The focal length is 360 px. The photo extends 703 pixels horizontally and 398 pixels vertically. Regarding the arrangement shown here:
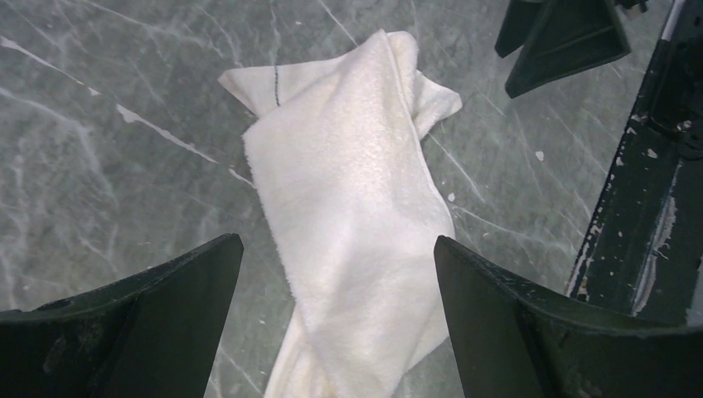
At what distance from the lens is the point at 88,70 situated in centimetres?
31.2

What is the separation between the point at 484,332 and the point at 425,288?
7.37 inches

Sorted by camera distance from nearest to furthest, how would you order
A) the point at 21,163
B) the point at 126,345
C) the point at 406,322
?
the point at 126,345 → the point at 406,322 → the point at 21,163

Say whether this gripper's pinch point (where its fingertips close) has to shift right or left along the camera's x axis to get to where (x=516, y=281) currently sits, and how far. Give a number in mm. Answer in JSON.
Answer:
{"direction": "right", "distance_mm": 51}

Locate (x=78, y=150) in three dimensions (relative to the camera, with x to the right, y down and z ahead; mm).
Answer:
(-228, -43, 296)

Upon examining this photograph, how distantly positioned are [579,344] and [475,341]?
1.94 inches

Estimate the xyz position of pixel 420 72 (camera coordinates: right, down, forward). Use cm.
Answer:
(7.0, -12.8, 35.5)

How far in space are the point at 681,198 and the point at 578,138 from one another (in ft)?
0.39

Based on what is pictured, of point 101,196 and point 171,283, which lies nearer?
point 171,283

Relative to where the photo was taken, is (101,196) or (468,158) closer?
(101,196)

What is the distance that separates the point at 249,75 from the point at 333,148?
10.6 centimetres

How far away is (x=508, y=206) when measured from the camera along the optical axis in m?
0.34

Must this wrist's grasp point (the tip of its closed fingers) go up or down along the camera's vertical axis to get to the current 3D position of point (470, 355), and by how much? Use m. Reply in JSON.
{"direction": "down", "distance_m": 0.028}

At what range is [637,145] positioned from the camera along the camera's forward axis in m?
0.37

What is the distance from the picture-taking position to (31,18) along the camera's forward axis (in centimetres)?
31.5

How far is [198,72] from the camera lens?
1.068 ft

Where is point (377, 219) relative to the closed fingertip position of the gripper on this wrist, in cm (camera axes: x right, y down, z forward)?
(2.7, -0.3, 13.4)

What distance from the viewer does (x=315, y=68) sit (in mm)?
338

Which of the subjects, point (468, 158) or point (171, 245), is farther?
point (468, 158)

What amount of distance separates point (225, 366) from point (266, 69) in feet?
0.83

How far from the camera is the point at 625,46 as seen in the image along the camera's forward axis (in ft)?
0.75

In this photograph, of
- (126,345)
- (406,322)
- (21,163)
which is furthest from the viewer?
(21,163)

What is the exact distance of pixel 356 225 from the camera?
28.5cm

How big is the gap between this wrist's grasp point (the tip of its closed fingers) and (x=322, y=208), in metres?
0.14

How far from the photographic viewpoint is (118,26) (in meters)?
0.33

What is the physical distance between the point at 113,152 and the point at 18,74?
0.11 meters

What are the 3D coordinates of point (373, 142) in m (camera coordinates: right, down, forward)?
(0.018, -0.047, 0.286)
